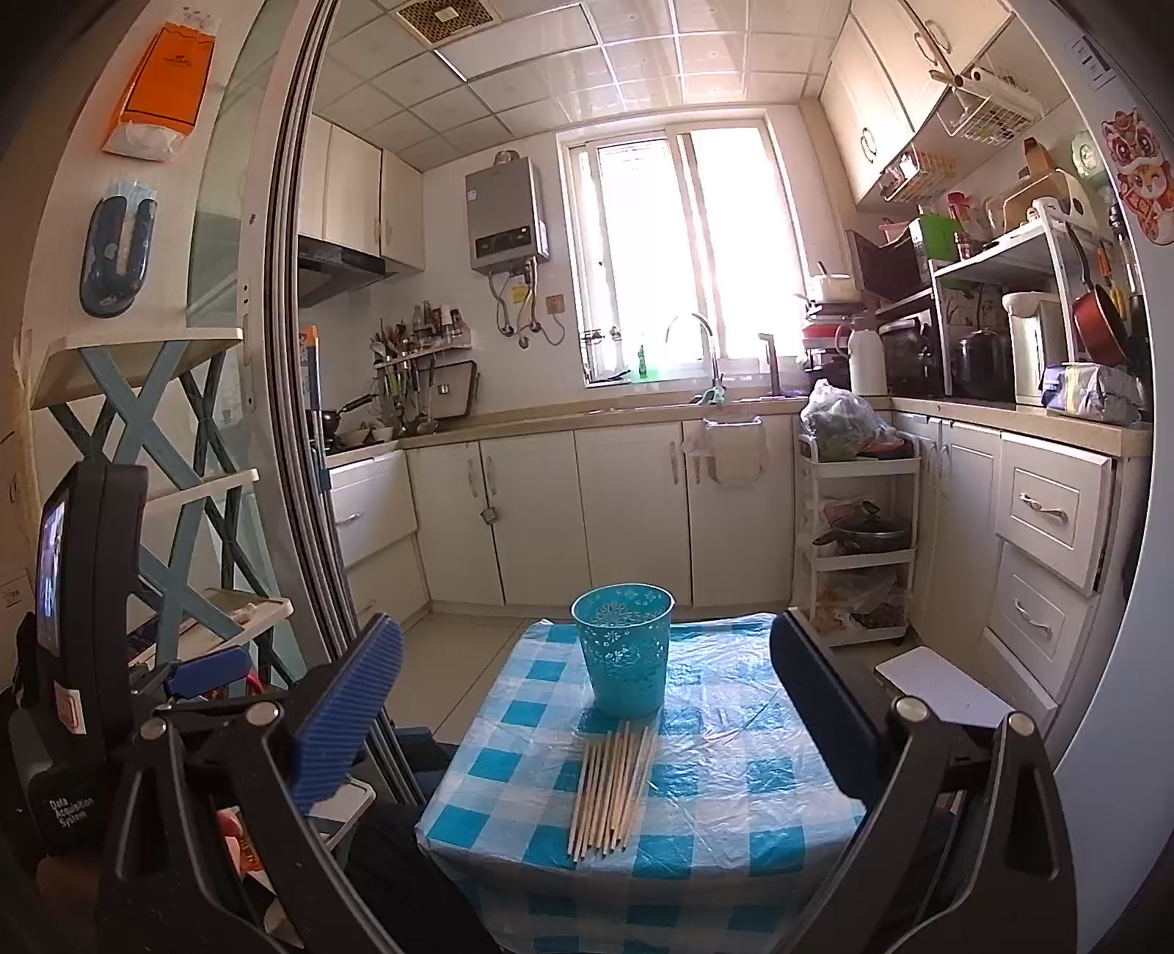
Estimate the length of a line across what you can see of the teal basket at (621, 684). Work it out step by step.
Physical size ≈ 11.2 cm
Opposite edges: (581, 645), (667, 655)
Apparent size = √((667 − 581)² + (655 − 645)²) = 87 px
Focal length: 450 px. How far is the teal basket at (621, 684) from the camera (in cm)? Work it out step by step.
Distance = focal length × physical size / apparent size = 450 × 11.2 / 87 = 57.9 cm
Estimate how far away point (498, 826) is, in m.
0.382
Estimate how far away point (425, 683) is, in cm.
136.9
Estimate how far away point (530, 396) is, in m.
2.098
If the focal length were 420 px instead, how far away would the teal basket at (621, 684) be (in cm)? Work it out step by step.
Distance = focal length × physical size / apparent size = 420 × 11.2 / 87 = 54.1 cm
